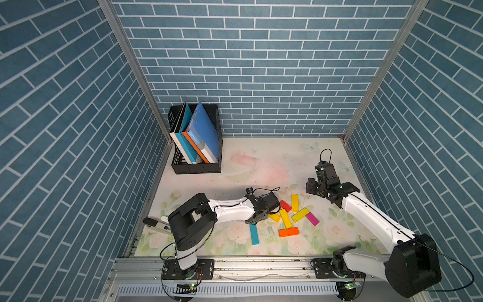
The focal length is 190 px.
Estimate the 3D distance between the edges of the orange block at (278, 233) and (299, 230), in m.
0.10
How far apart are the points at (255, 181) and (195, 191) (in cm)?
32.9
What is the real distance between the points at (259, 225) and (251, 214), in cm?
29.9
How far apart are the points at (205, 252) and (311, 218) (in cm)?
50.4
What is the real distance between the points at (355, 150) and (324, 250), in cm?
67.7
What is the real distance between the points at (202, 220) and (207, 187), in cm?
55.0
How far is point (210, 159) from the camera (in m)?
0.98
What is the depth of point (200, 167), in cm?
101.2
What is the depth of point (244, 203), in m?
0.60
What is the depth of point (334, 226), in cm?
87.3
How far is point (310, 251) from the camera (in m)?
0.81
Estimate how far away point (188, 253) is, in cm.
56.7
